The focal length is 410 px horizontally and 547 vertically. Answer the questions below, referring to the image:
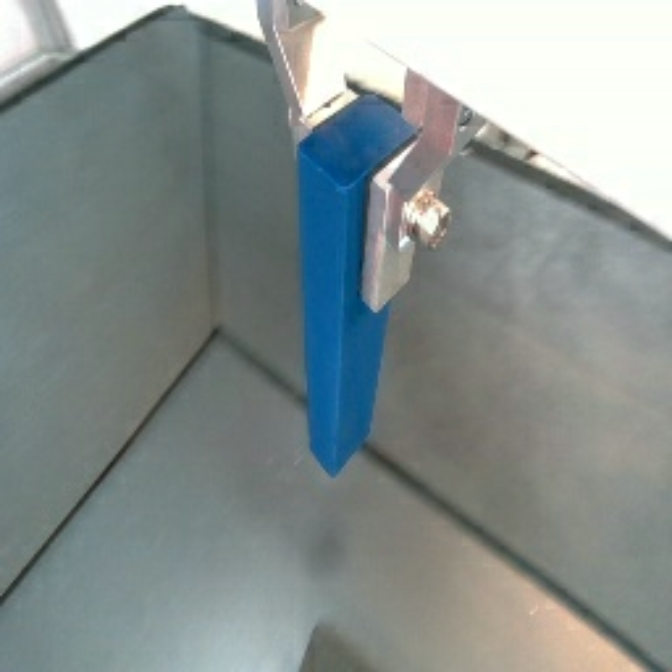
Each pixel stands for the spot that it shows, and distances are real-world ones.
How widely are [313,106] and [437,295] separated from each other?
228 mm

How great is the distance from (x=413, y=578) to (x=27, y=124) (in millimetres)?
399

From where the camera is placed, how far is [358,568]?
0.324 meters

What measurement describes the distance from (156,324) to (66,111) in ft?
0.483

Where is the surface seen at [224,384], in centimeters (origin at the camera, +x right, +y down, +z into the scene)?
(-10.1, 3.3, 40.0)

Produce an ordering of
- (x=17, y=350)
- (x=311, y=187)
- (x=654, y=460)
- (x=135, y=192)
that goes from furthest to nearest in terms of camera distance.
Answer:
(x=135, y=192)
(x=17, y=350)
(x=654, y=460)
(x=311, y=187)

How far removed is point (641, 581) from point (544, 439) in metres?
0.096

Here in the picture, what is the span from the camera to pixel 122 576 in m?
0.317

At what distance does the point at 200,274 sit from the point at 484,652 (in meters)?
0.348

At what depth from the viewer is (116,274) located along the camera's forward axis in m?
0.357

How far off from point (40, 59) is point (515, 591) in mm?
932

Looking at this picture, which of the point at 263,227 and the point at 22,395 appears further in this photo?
the point at 263,227

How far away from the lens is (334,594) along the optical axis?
0.314 metres

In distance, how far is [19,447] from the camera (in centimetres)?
31.3

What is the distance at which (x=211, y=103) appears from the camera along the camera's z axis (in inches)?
15.68

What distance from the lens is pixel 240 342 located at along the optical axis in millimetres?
413

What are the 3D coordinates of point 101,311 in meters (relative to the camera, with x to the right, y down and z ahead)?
(-0.195, -0.018, 0.350)

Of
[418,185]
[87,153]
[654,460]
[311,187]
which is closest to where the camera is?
[418,185]

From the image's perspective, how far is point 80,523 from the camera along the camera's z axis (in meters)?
0.335

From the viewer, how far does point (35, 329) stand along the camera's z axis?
320mm

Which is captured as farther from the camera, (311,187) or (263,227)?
(263,227)

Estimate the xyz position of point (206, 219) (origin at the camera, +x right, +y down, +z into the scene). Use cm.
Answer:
(-12.4, -9.1, 41.6)

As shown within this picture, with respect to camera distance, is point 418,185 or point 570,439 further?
point 570,439
